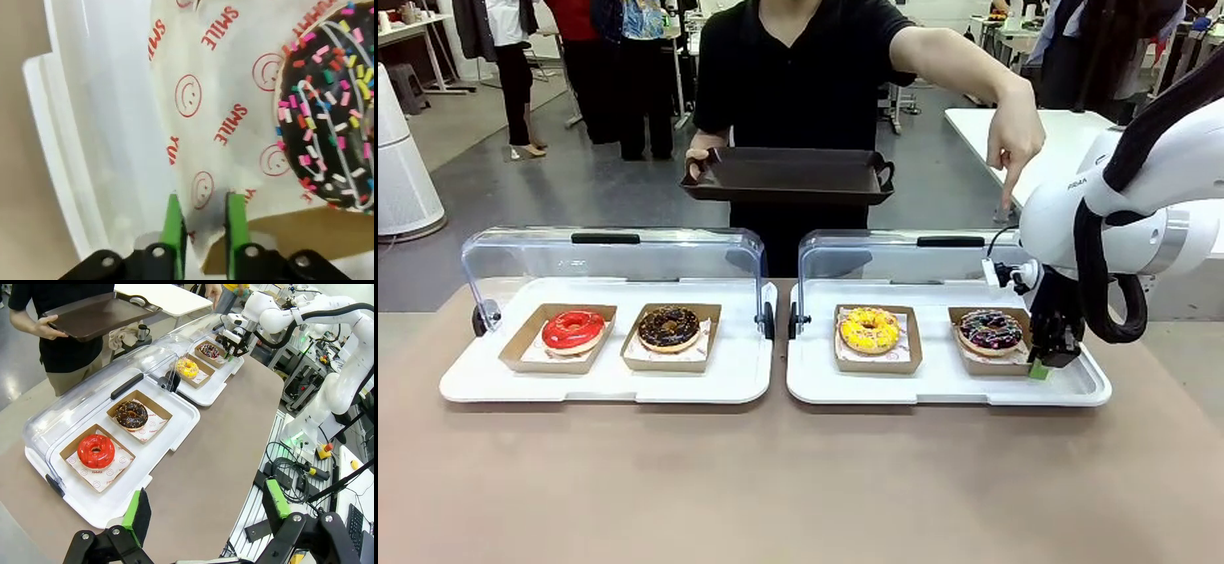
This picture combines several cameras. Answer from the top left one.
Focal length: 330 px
In the real scene, the liner at <208, 78> and the donut at <327, 115> are separated by 6 centimetres, point to point.
For the liner at <208, 78> versus the donut at <327, 115>, closer to the camera is the donut.
Relative to the camera, the point at <246, 249> sits at a depth of 11 centimetres.
From the viewpoint of this photo, the point at <210, 249> is 16 centimetres away.
The depth of the point at <96, 4> is 14 centimetres.
